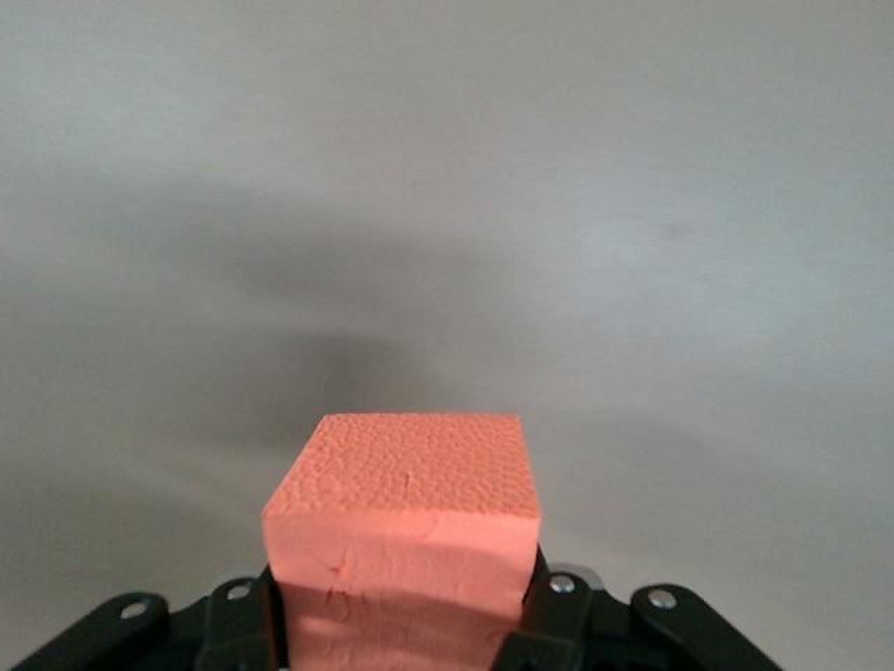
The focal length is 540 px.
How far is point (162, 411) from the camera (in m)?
0.318
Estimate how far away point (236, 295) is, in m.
0.303
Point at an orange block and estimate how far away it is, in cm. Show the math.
Pixel: (401, 520)
Edge pixels: (266, 542), (537, 542)
Size in the image = 537 - 266 = 271 px
True size ~ 5.8 cm
Distance from the camera = focal length * true size / size in the image = 540 * 5.8 / 271 = 11.6 cm
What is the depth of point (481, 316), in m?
0.296
